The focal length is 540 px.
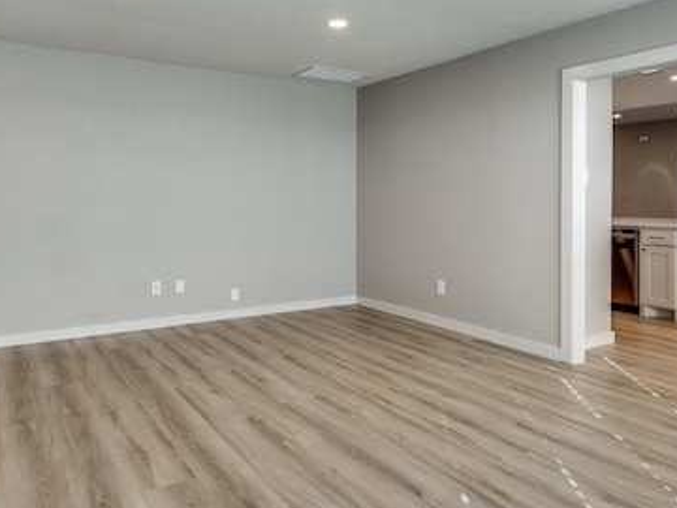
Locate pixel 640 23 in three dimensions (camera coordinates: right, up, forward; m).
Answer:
(1.91, 1.47, 3.42)

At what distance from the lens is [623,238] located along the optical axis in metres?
5.84

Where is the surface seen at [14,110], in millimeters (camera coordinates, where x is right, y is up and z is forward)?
(-2602, 1153, 4075)

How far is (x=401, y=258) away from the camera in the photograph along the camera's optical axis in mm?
5527

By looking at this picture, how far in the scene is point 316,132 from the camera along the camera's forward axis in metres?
5.77

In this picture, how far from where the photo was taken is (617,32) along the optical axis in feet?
11.6

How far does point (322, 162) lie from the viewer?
584 cm

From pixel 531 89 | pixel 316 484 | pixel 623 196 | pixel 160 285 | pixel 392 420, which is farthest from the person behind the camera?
pixel 623 196

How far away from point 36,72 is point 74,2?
4.17 feet

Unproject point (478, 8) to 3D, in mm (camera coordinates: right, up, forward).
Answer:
(907, 1603, 3429)

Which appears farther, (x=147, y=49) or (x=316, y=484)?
(x=147, y=49)

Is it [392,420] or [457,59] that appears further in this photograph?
[457,59]

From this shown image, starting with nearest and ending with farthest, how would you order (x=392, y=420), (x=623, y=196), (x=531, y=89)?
(x=392, y=420), (x=531, y=89), (x=623, y=196)

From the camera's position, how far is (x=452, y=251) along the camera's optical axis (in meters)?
4.93

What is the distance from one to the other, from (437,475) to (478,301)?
8.19 ft

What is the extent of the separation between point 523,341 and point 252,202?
9.14ft

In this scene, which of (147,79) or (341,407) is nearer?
(341,407)

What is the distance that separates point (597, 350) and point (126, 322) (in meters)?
3.91

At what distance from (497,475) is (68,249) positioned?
3.66 m

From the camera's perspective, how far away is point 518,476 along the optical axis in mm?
2433

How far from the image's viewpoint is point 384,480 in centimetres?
236

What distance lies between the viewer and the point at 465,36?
13.3 feet

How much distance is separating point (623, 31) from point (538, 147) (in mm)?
967
